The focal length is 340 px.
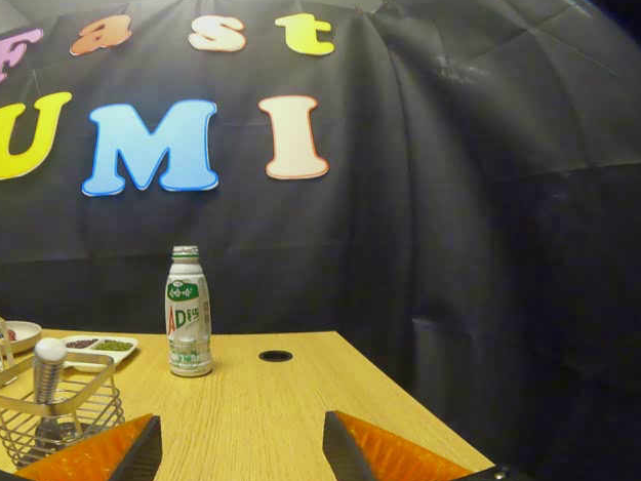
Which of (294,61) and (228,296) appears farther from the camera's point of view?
(294,61)

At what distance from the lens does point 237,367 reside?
0.45 m

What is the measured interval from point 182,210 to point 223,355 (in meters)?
0.43

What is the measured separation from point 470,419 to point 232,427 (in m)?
0.60

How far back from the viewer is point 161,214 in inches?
29.28

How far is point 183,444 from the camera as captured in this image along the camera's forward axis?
0.742ft

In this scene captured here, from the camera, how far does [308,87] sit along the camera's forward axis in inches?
35.32

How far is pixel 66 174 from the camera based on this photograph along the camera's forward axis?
2.199 feet

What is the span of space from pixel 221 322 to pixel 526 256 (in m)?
0.70

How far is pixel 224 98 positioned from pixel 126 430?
91.8cm

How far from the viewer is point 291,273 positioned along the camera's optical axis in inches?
32.22

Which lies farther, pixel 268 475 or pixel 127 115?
pixel 127 115

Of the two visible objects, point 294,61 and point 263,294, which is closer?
point 263,294

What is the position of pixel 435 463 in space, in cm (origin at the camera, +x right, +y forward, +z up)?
(4.6, 8.7, -8.4)

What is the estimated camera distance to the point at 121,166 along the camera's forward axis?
72.1 centimetres

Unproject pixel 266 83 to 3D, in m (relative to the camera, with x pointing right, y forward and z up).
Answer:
(-0.127, 0.863, 0.524)

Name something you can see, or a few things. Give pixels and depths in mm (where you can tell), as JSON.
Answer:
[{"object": "wire basket", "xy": [55, 417]}, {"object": "desk", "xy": [240, 479], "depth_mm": 182}]

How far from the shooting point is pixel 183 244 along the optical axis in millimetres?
754
